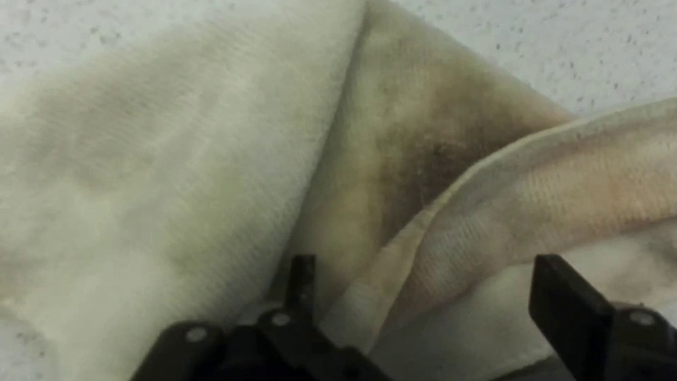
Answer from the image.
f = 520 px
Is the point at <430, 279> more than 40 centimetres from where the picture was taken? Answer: no
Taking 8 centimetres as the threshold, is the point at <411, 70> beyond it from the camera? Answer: yes
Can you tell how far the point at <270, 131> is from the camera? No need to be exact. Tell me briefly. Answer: Depth: 14 centimetres.
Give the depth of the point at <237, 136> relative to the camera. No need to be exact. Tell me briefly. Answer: Estimated at 14 centimetres.
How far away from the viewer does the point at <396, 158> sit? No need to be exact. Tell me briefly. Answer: Estimated at 17 centimetres.
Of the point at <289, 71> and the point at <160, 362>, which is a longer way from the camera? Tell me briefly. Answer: I'd go with the point at <289, 71>.
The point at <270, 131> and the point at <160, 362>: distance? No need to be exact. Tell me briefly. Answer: 6 centimetres or so.
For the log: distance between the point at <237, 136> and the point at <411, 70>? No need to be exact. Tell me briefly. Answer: Just about 6 centimetres.
